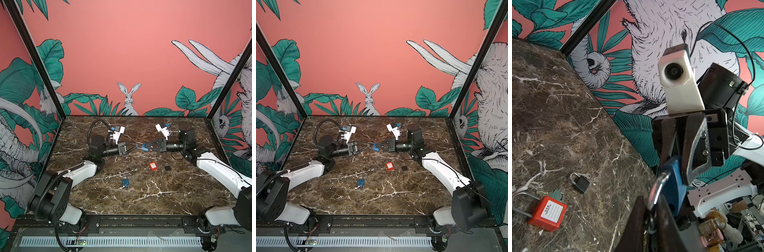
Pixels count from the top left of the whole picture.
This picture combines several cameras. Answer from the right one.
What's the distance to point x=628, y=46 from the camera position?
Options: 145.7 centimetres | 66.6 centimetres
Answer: 66.6 centimetres
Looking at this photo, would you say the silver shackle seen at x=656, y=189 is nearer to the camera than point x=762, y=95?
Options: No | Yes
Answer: Yes
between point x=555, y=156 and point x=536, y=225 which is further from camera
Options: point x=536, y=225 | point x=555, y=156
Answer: point x=555, y=156
